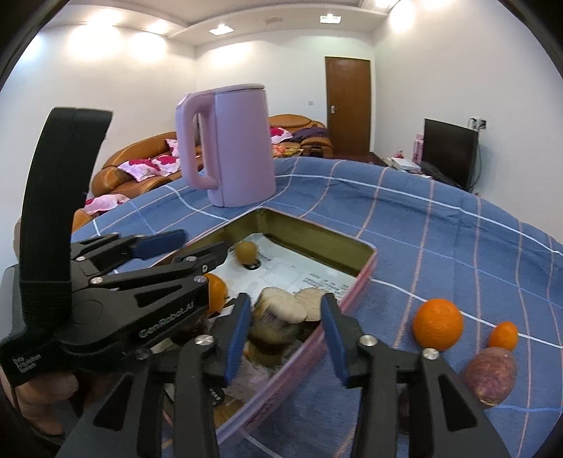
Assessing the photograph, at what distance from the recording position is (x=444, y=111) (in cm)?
127.9

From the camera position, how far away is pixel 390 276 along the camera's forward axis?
210mm

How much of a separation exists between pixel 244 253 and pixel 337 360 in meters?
0.165

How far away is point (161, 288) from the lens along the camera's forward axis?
0.089m

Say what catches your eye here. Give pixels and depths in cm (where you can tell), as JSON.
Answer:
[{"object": "small yellow-brown fruit", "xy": [246, 251], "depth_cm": 22.0}, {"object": "pink-rimmed tin tray", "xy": [317, 226], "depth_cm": 21.2}, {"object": "purple sweet potato", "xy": [491, 375]}, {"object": "lilac kettle", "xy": [232, 144], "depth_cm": 31.6}]

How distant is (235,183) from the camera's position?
1.156 ft

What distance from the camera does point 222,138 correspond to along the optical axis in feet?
1.001

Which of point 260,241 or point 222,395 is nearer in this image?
point 222,395

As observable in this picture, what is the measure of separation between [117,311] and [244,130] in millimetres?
323

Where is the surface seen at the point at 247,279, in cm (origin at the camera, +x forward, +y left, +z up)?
(21.8, 3.8, -3.8)

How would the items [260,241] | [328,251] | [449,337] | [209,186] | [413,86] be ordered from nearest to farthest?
[449,337]
[328,251]
[260,241]
[209,186]
[413,86]

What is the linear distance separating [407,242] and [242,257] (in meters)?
0.212

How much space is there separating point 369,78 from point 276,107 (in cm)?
192.1

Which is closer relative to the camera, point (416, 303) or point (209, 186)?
point (416, 303)

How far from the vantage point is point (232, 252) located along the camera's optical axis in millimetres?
245

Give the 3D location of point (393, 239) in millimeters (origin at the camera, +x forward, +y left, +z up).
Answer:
(264, -148, 4)

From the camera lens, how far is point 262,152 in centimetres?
35.2

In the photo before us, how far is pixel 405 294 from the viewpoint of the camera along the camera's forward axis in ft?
0.612
